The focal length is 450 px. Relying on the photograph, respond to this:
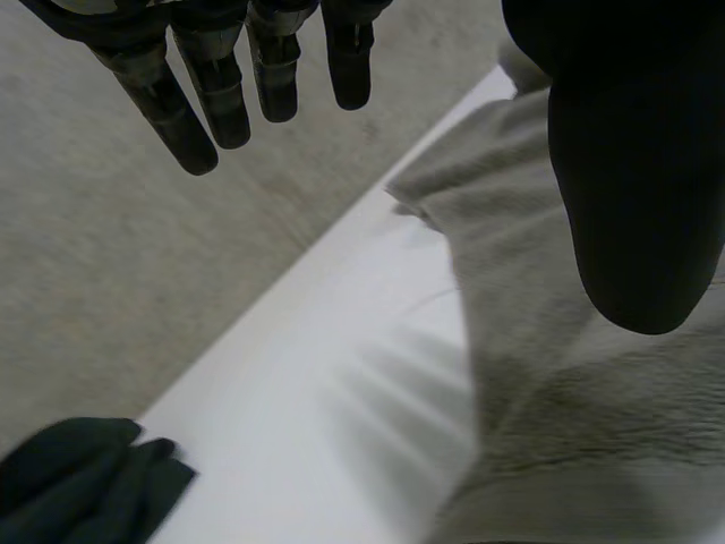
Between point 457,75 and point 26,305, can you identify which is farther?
point 457,75

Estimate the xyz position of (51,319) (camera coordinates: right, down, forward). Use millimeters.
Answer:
(-406, 56, 573)

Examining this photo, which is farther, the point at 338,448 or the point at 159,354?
the point at 159,354

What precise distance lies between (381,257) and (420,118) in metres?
0.387

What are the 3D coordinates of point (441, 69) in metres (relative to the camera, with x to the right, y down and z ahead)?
(0.137, -0.364, 0.781)

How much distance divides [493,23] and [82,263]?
2.612 ft

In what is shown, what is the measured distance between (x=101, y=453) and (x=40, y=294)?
0.867ft

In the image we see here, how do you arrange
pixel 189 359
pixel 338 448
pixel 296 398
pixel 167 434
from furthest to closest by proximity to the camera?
1. pixel 189 359
2. pixel 167 434
3. pixel 296 398
4. pixel 338 448

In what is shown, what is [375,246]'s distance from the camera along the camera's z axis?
0.531 metres

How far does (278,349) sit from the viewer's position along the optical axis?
491 mm

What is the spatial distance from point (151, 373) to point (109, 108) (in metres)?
0.363

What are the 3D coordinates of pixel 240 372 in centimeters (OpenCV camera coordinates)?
(-14.1, 11.1, 51.0)

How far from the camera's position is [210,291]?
65.6 cm

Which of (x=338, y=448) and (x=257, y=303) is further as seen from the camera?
(x=257, y=303)

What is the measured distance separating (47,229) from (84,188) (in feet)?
0.224

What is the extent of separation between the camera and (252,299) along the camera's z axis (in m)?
0.681

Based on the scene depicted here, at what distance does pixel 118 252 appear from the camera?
59.6 centimetres

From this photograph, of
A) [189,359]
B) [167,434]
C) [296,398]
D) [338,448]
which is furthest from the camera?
[189,359]

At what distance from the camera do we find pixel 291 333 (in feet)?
1.633

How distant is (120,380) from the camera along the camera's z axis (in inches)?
24.32

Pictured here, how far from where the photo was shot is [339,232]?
2.200 ft

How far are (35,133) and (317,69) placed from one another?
1.273ft

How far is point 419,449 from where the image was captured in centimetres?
25.7
